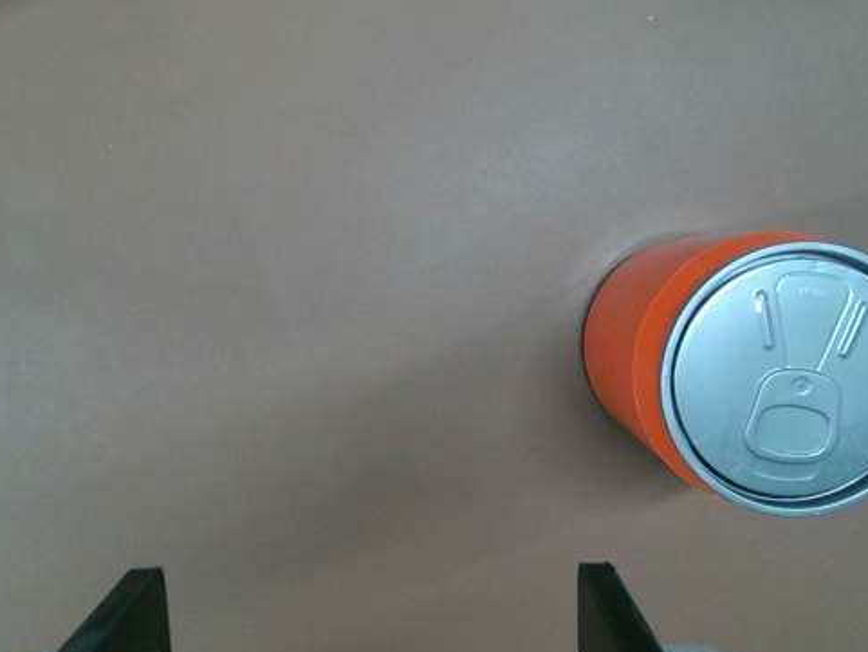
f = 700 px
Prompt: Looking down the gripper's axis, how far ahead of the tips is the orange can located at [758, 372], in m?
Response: 0.249 m.

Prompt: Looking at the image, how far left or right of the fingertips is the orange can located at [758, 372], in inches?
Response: Right: 8.5 in.

